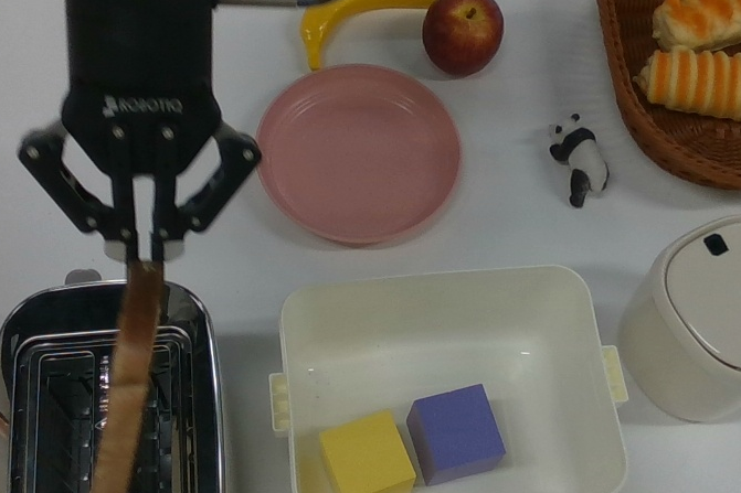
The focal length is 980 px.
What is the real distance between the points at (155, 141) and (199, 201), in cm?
4.1
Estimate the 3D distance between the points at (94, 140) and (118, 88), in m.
0.04
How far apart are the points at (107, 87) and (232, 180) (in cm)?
8.6
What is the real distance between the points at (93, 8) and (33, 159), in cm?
8.9
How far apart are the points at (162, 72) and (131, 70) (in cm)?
1.5
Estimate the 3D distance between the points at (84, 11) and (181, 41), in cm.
4.9
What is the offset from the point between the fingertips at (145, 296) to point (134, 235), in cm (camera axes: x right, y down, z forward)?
-0.1, -3.4, -2.7
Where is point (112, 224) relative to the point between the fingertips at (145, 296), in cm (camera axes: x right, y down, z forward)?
-1.3, -4.0, -2.7
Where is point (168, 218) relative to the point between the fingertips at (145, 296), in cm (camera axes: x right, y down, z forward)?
1.8, -4.3, -2.7
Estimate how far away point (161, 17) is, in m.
0.48
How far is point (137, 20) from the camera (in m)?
0.48
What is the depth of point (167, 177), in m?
0.53
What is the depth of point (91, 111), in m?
0.51
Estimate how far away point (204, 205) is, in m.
0.54
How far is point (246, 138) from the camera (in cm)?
54.4
